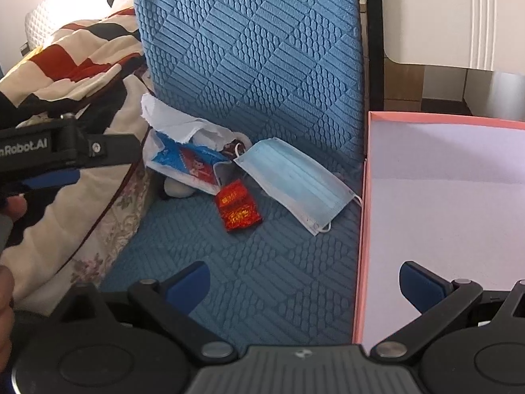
**Swinging the camera right or left: which one points it more at the pink box at <494, 203>?**
right

**If the pink box at <494, 203> were pushed to the left in the image, would it end up nearer the photo's centre?**
yes

